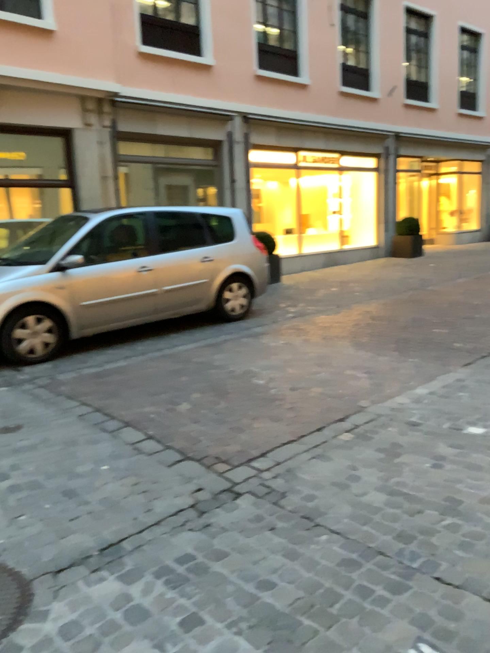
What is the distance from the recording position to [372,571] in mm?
2098

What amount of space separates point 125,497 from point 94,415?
1283mm

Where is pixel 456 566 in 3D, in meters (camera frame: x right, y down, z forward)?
(0.82, 0.95, 2.09)

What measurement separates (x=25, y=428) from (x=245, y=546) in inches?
82.8

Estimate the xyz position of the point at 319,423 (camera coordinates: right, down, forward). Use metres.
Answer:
(0.51, 0.70, 3.69)

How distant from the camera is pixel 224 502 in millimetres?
2727

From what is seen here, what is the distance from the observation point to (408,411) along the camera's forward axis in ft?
12.5

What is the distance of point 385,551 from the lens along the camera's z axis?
222cm

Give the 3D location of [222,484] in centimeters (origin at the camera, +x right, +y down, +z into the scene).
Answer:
(-12, 88, 292)

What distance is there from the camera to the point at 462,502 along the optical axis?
99.9 inches

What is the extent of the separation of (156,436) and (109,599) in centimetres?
155

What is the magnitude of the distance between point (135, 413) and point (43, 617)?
204 centimetres

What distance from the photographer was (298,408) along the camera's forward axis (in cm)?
398

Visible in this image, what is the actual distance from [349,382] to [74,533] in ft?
8.54

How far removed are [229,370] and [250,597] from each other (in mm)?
2960

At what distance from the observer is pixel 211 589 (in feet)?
6.76

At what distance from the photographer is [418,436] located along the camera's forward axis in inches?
132

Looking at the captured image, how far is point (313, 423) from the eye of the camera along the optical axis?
3.70 metres
